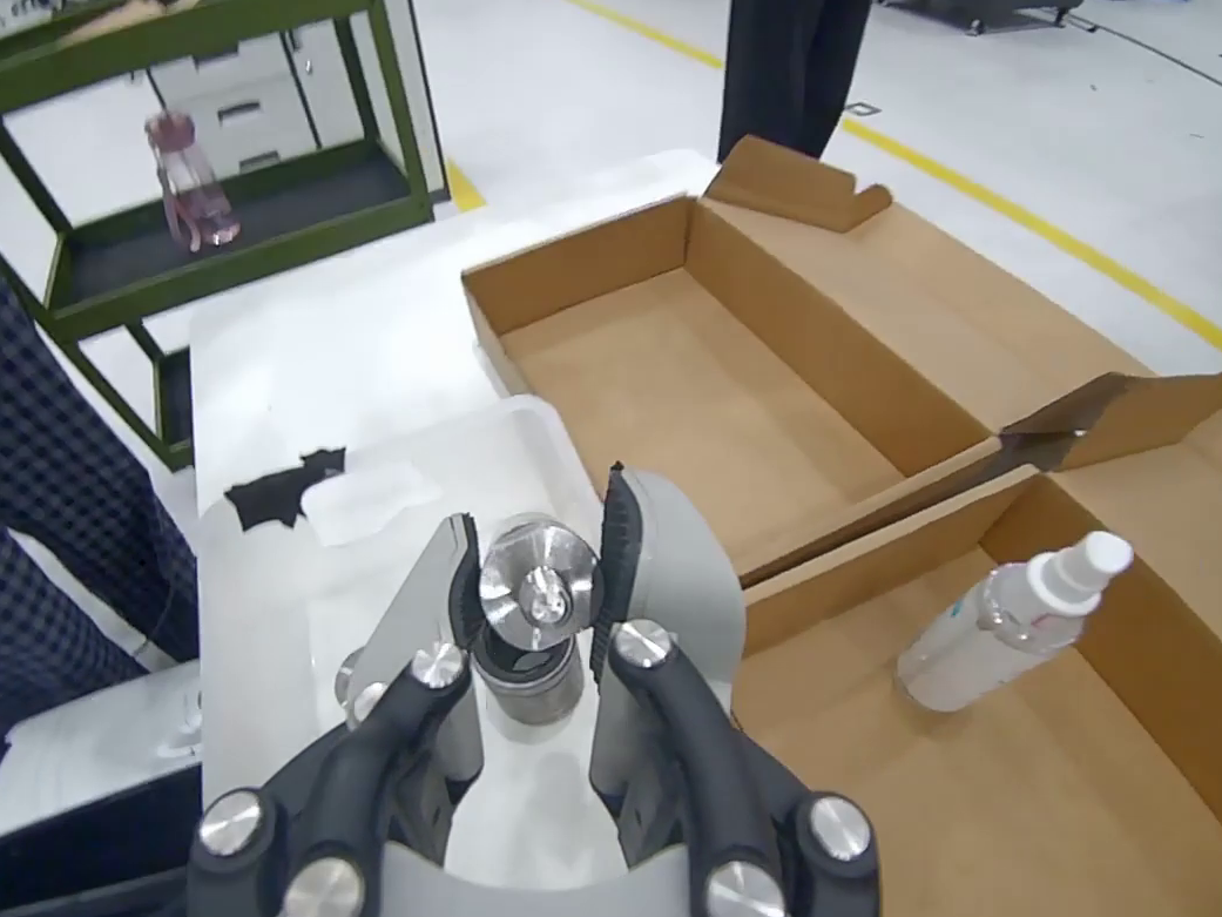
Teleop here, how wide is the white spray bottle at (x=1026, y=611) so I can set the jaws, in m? 0.039 metres
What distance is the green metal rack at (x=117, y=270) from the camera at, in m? 0.978 metres
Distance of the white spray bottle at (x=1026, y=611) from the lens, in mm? 201 millimetres
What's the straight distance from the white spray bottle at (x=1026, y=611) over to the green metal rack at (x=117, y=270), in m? 1.329 metres
